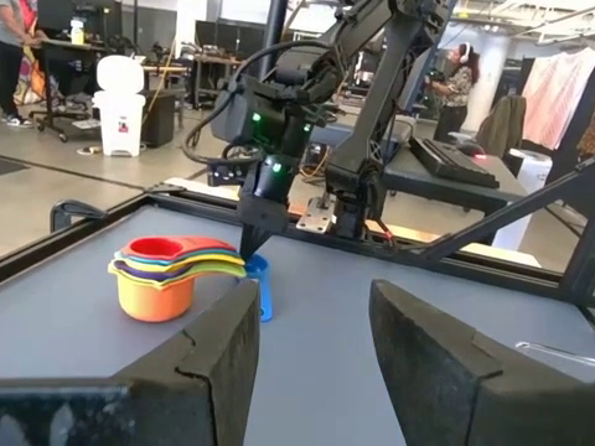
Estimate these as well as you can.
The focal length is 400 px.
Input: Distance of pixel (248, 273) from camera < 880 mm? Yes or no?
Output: yes
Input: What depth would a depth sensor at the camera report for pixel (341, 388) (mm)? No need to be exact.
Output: approximately 379 mm
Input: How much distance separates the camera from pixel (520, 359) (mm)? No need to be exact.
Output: approximately 66 mm
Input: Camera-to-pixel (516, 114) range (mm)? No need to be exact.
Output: approximately 3474 mm
